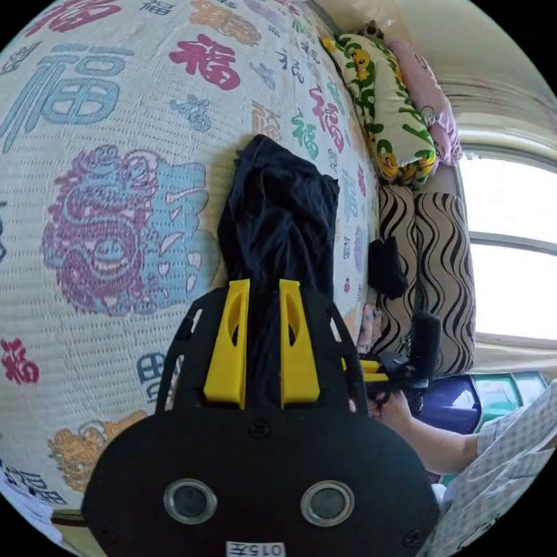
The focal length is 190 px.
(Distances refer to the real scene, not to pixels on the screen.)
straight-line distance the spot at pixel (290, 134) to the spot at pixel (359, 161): 21.5 in.
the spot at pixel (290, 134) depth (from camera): 12.7 in.
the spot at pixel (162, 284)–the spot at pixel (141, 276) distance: 1.0 in.
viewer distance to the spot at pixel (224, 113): 8.4 in.
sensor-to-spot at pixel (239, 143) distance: 9.4 in.
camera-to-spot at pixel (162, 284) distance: 7.2 in.
